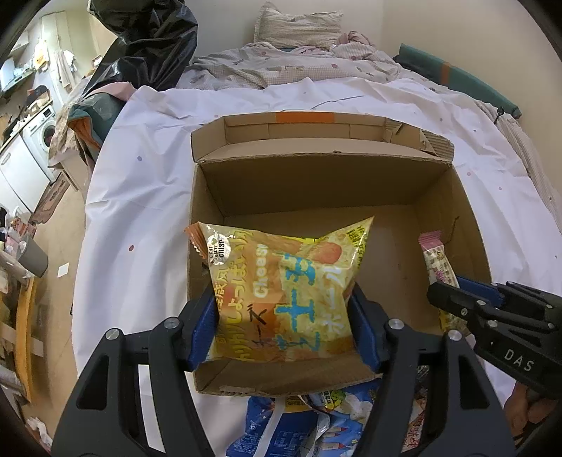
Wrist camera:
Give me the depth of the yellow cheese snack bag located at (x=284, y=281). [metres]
0.086 m.
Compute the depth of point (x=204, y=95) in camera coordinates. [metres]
0.506 m.
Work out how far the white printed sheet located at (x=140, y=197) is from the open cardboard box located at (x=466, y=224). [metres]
0.455 m.
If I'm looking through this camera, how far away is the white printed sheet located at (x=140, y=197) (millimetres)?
297 mm.
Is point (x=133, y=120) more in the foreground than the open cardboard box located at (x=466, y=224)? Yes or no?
No.
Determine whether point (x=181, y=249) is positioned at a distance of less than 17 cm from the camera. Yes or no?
No.
